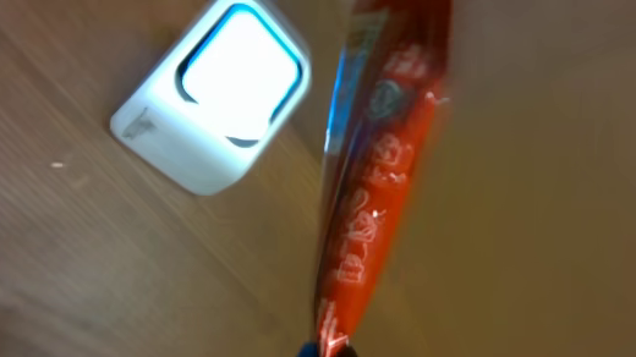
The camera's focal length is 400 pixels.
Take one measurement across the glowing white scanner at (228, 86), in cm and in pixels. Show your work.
True size ≈ 14.2 cm
Edges: (159, 167), (283, 23)
Apparent size = √((283 - 159)² + (167 - 23)²) = 190 px
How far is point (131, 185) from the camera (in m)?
0.285
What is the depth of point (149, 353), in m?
0.278
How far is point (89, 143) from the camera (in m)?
0.270
